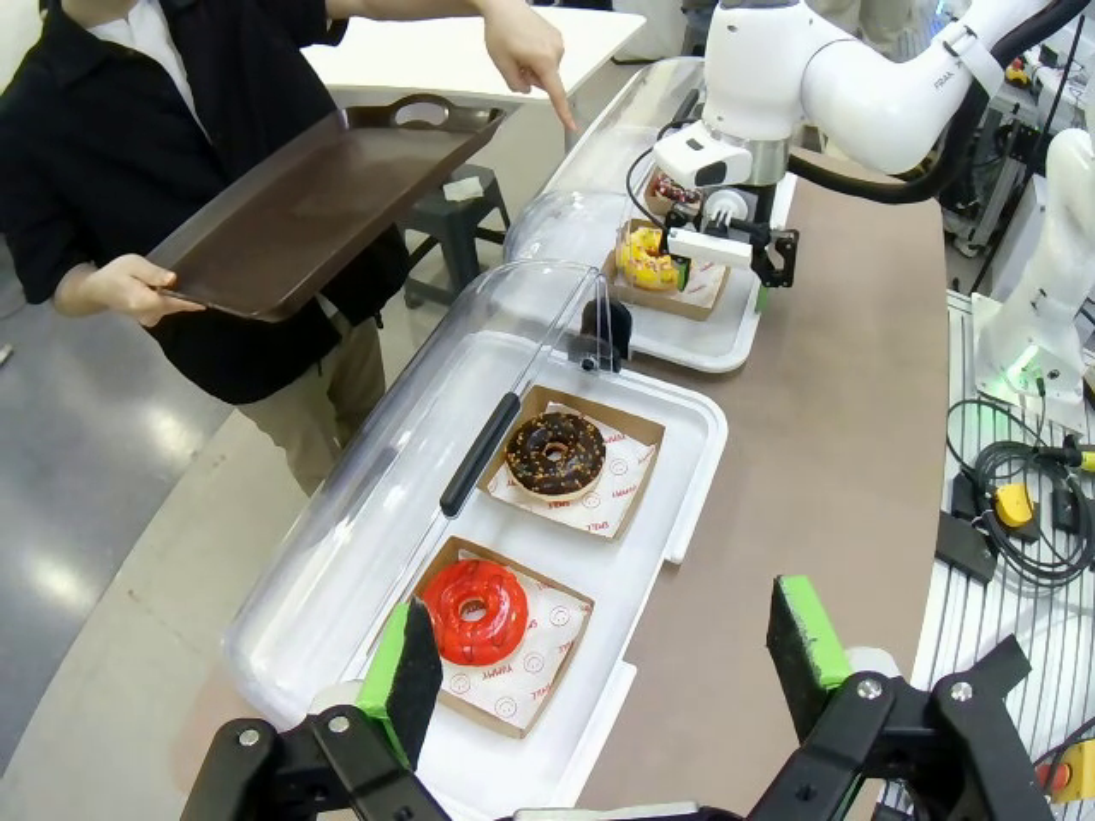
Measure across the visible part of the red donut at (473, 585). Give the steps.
True size ~ 9.2 cm
Opposite edges: (463, 561), (494, 663)
Size in pixels = sqrt((494 - 463)**2 + (663 - 561)**2) = 107 px
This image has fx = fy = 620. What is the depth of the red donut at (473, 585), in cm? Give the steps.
Depth = focal length * true size / size in pixels = 620 * 9.2 / 107 = 53.3 cm
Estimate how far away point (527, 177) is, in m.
2.453
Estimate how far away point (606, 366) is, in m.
0.665
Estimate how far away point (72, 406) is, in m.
1.852
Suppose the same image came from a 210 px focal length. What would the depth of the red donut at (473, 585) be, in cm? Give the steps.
Depth = focal length * true size / size in pixels = 210 * 9.2 / 107 = 18.1 cm
